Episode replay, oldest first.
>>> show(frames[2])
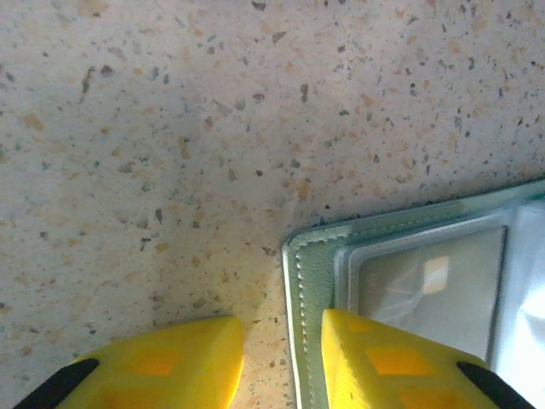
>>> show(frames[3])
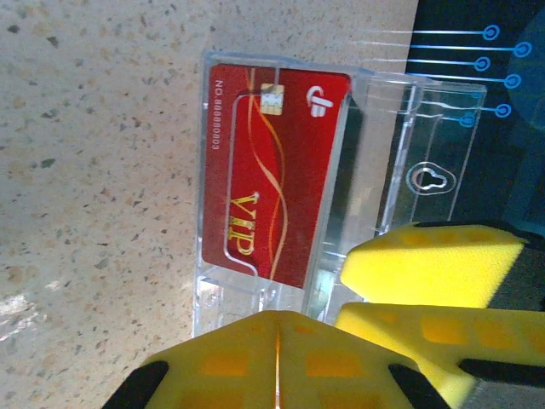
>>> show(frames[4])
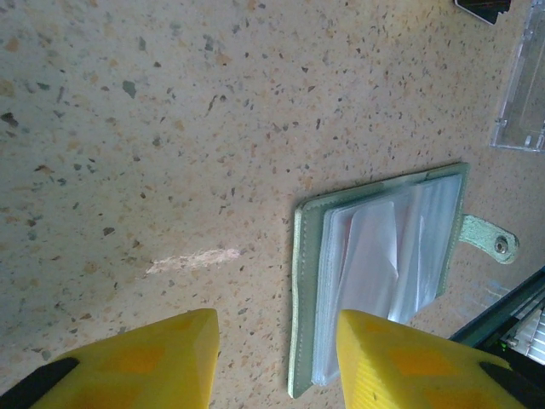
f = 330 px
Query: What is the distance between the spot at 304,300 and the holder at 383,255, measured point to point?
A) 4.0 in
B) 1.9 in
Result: B) 1.9 in
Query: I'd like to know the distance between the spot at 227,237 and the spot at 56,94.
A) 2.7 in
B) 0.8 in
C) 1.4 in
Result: A) 2.7 in
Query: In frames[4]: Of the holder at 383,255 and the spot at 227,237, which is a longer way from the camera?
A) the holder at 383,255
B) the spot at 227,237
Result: A) the holder at 383,255
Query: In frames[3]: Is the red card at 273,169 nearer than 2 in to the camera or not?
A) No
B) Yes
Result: A) No
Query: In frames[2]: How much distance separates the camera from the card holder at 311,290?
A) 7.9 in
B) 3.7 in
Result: B) 3.7 in
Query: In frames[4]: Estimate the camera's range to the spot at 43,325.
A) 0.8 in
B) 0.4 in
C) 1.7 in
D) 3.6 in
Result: D) 3.6 in
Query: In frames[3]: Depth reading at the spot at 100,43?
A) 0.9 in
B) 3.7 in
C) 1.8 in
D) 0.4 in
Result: B) 3.7 in
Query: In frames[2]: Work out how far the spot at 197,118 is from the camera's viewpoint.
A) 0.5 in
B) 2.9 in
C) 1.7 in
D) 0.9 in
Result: B) 2.9 in
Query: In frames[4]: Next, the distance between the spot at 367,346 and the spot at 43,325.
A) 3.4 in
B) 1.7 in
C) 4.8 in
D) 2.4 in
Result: A) 3.4 in
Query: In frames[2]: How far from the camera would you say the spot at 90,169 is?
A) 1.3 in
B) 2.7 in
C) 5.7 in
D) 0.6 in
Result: B) 2.7 in
